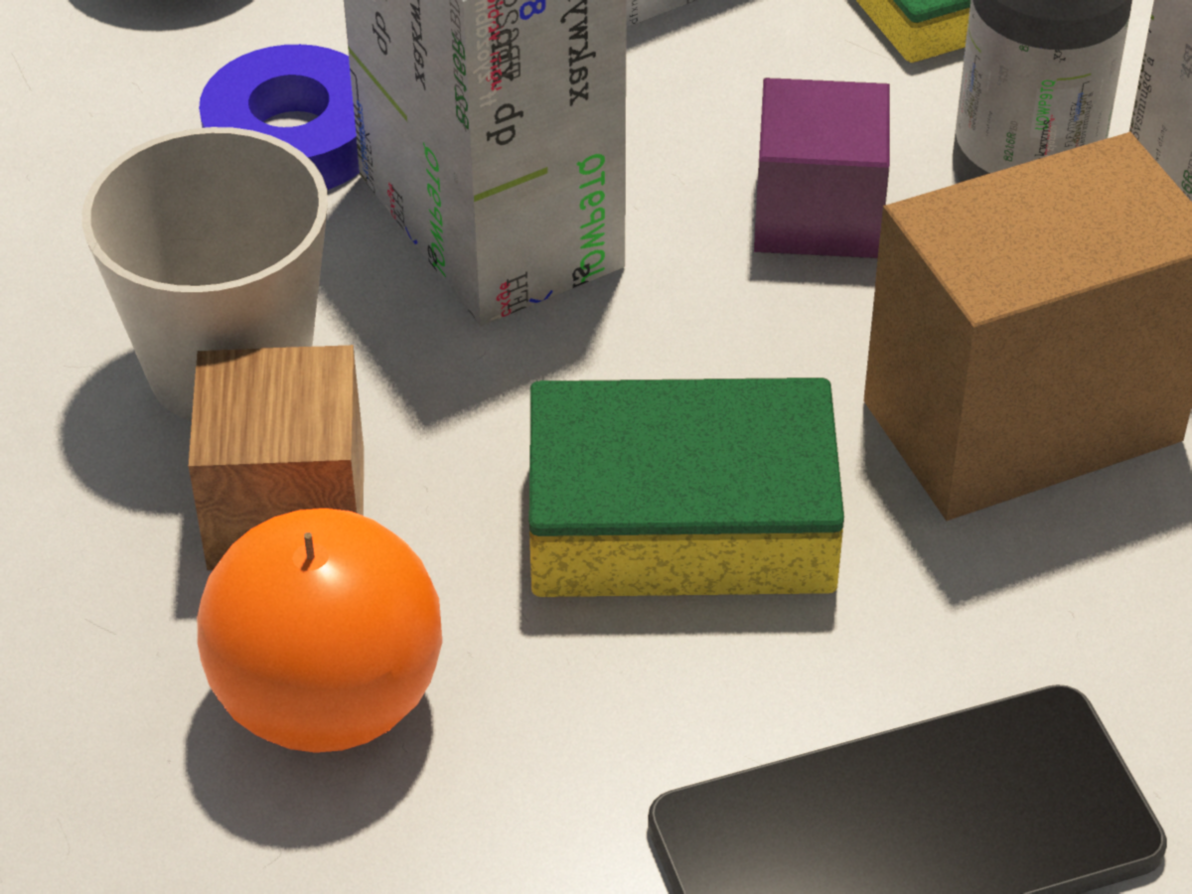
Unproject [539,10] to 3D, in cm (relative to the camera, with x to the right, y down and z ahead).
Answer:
(-1.9, -14.7, 88.2)

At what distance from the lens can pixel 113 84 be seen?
1069 mm

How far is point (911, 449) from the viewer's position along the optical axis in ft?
3.004

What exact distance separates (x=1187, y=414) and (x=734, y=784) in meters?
0.224

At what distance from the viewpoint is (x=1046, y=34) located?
0.950 m

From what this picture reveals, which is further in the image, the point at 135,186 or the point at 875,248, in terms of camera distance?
the point at 875,248

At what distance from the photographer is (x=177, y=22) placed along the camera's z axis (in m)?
1.096

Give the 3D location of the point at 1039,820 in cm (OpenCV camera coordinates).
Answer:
(13.8, 11.6, 81.2)

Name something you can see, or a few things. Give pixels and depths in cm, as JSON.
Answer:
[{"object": "box", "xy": [1033, 324], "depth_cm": 84.8}, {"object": "phone", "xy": [923, 811], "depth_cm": 81.5}]

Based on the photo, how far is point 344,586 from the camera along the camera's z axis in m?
0.798

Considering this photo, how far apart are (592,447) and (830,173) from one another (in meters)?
0.159

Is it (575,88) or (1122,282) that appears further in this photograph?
(575,88)

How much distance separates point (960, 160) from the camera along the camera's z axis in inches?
40.19

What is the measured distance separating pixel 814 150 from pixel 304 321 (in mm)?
200

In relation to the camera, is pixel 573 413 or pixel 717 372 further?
pixel 717 372

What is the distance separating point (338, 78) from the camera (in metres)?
1.041

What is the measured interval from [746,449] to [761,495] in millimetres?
21

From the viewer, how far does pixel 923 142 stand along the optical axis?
1.042m
